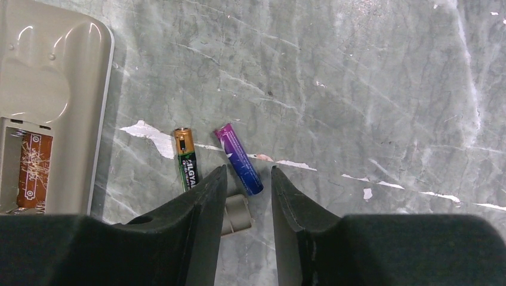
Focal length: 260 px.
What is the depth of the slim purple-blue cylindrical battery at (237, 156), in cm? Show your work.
Real size ≈ 4.3 cm
Endpoints: (221, 127), (257, 193)
Apparent size = √((257 - 221)² + (193 - 127)²) = 75 px
Depth = focal length × real size / apparent size = 260 × 4.3 / 75 = 14.9 cm
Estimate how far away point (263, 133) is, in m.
0.151
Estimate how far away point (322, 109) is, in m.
0.150
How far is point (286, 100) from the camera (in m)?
0.148
